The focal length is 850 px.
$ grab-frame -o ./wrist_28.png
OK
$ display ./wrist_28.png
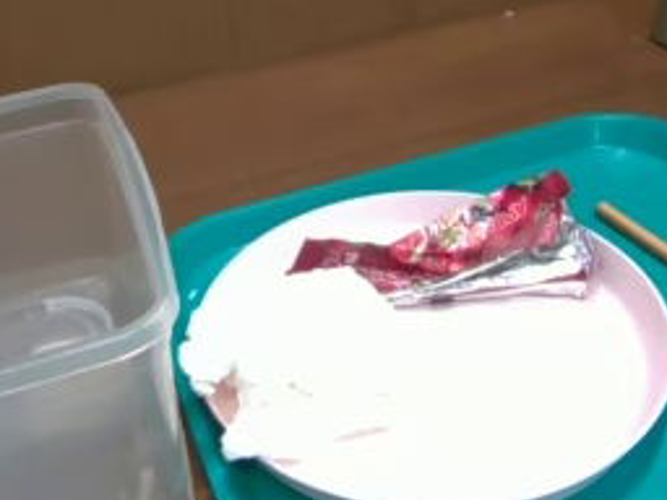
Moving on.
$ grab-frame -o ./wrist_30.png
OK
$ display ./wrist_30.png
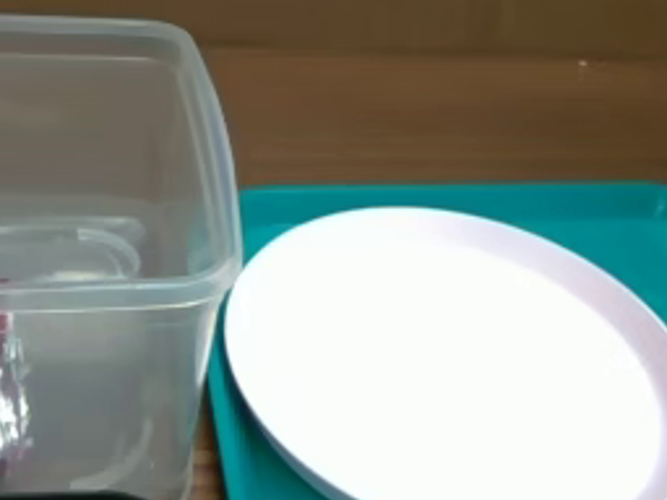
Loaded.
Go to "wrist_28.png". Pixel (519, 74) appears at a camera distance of 58.4 centimeters.
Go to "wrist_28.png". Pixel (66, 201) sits 37.5 centimeters from the camera.
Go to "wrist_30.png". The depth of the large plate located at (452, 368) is 35.5 centimeters.
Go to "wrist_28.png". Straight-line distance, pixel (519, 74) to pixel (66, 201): 33.9 centimeters.
